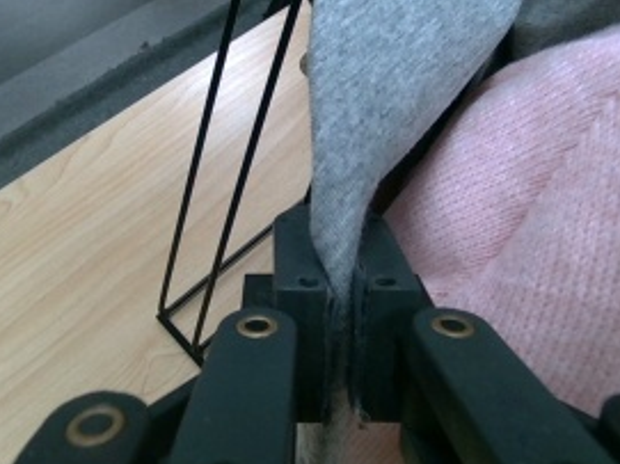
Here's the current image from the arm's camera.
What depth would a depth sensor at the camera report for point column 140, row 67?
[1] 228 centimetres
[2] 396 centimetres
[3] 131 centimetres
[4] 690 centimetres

3

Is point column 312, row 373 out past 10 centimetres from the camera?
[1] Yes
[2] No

2

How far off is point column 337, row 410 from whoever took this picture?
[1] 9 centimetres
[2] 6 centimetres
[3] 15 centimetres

1

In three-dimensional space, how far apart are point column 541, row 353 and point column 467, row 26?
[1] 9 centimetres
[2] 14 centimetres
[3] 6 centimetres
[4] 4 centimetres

3

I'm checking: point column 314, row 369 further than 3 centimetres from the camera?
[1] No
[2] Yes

2

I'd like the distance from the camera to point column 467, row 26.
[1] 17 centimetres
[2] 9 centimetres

2

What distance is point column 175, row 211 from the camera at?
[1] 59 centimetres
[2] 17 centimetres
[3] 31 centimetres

3

